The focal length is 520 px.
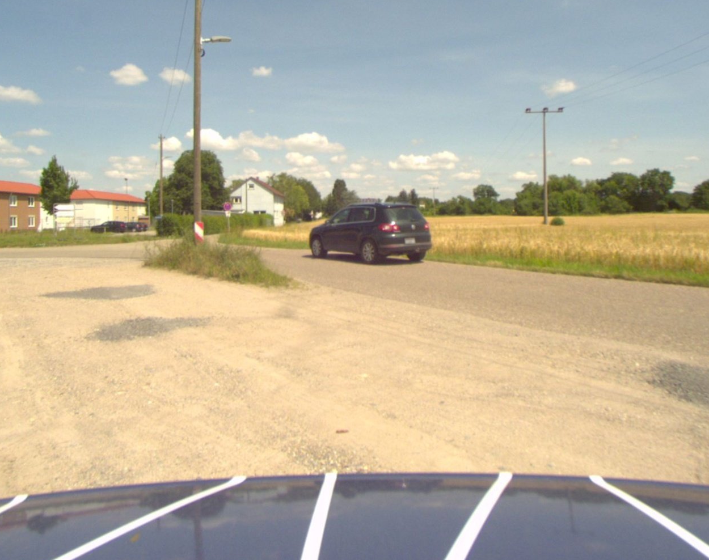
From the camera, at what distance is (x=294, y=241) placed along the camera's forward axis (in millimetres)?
25541

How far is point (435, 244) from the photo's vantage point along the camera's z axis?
12785 mm

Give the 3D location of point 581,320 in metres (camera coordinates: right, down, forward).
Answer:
(3.12, 0.52, 7.44)

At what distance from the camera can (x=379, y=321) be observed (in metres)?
7.82

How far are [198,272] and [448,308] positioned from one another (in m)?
6.63

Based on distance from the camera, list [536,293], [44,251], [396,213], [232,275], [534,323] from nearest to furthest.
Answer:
[534,323] → [536,293] → [232,275] → [396,213] → [44,251]

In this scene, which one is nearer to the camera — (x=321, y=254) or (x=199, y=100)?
(x=199, y=100)

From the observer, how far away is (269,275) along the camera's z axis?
456 inches

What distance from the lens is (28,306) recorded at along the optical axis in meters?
9.57

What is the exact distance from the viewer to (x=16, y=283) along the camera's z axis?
13265mm

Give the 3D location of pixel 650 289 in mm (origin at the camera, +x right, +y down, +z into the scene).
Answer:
(5547, 130, 10083)

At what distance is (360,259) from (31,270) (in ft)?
35.3

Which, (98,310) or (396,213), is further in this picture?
(396,213)

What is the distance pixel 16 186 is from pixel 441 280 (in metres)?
74.2

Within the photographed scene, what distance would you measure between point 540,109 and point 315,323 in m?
53.5

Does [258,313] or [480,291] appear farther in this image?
[480,291]

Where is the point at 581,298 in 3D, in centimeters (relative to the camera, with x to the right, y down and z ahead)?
(380, 27, 900)

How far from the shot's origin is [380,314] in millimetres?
8339

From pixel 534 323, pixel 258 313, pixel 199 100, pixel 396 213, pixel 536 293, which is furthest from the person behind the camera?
pixel 199 100

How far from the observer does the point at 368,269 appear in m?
13.4

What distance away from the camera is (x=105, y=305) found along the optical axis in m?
9.47

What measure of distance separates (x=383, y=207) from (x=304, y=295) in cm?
411

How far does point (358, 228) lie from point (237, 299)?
16.4 ft
